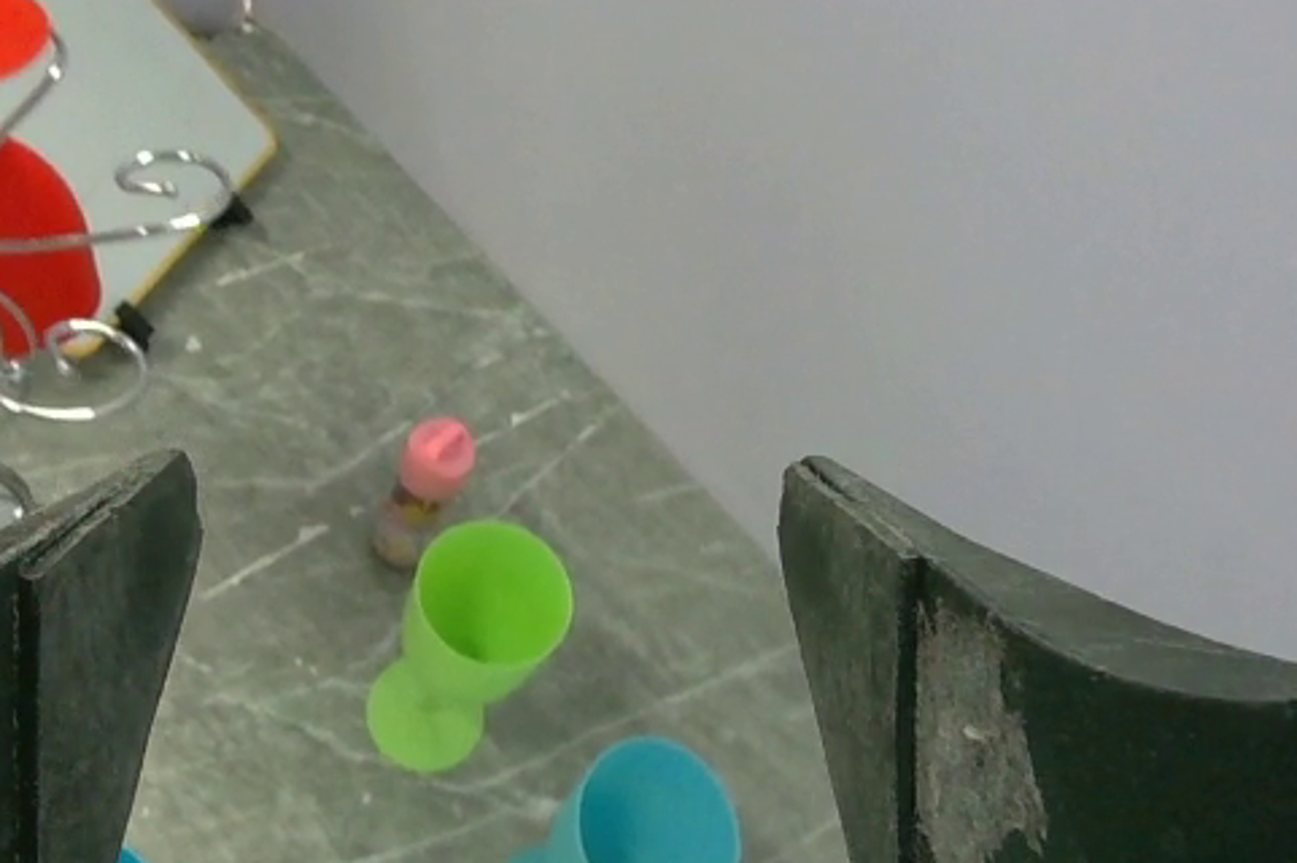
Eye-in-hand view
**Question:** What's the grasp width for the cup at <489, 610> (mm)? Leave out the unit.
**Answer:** 70

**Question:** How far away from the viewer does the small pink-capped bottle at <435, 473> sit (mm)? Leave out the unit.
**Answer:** 633

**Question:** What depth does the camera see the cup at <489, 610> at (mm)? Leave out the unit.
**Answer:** 602

